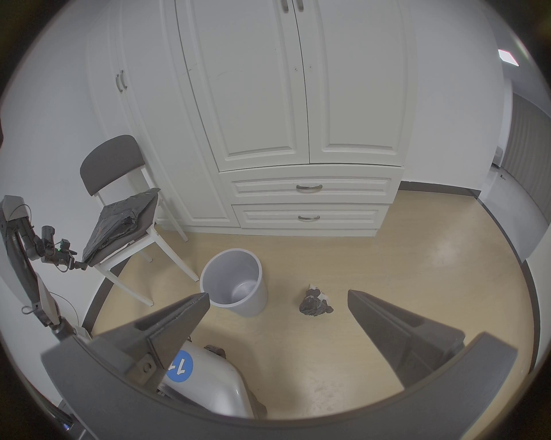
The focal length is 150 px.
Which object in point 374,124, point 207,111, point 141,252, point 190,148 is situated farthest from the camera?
point 141,252

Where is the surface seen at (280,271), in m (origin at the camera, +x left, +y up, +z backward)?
(-0.030, -0.256, -0.722)

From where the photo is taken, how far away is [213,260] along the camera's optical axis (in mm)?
538

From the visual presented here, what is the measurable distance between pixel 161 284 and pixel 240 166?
2.738 ft

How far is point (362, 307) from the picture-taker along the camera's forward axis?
7.3 cm

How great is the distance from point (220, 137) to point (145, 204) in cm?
42.0

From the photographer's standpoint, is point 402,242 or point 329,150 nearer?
point 329,150

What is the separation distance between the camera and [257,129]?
19.24 inches

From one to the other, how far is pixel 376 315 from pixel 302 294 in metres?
0.632

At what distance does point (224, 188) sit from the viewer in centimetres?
68.9

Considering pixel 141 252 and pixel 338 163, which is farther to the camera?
pixel 141 252

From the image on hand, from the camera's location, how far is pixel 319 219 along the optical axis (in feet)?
2.430

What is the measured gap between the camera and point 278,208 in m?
0.734

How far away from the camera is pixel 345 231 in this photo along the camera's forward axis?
77.6 cm

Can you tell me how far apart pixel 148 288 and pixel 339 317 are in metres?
1.083

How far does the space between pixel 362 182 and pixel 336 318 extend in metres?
0.569

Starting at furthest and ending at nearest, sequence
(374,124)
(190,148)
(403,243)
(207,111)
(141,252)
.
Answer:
(141,252)
(403,243)
(190,148)
(207,111)
(374,124)

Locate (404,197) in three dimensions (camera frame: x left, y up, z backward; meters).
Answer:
(-1.081, 0.194, -0.990)

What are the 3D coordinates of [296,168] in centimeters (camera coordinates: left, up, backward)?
(-8.4, 20.6, -56.1)

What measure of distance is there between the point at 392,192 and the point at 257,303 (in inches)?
28.32

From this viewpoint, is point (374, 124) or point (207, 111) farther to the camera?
point (207, 111)

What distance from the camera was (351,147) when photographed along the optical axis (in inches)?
18.81

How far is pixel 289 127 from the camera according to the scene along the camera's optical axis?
0.468 m
